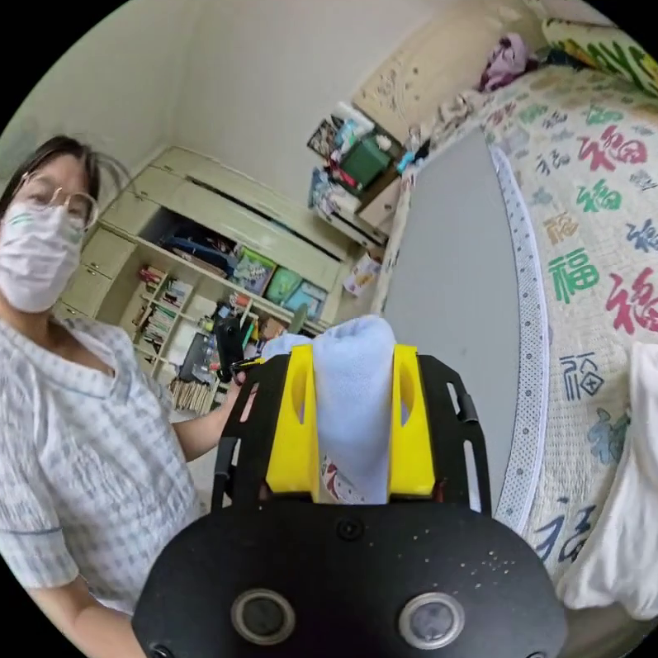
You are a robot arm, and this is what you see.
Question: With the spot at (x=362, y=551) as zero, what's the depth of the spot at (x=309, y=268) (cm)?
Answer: 273

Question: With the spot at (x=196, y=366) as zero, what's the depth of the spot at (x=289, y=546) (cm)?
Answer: -216

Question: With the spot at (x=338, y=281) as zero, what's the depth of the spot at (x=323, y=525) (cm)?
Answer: -289

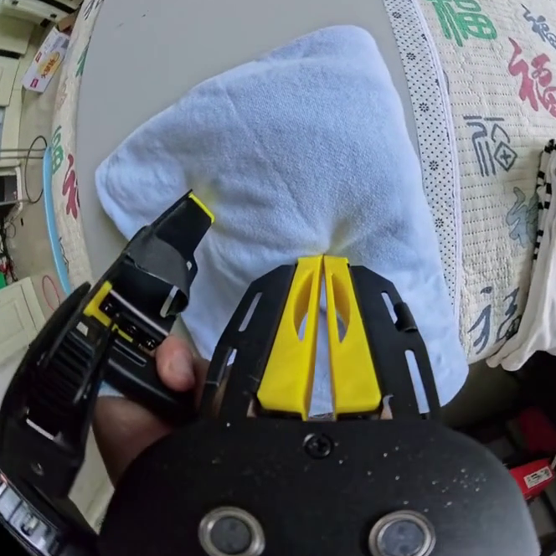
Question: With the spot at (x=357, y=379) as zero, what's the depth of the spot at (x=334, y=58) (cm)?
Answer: 4

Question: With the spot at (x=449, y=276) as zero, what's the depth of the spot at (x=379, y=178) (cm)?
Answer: -9

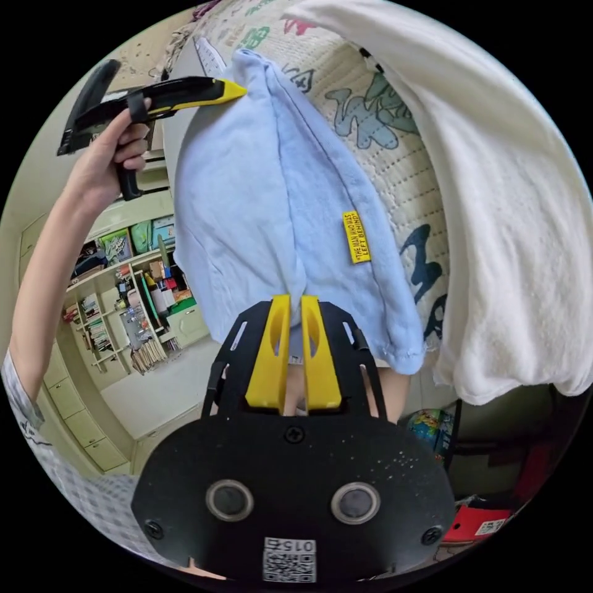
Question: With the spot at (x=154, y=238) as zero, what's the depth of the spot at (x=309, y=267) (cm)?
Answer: -163

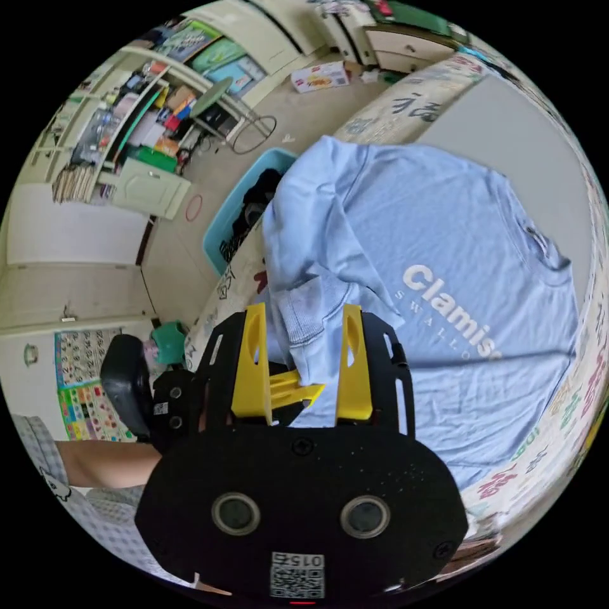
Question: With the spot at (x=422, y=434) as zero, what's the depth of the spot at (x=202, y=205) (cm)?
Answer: 118

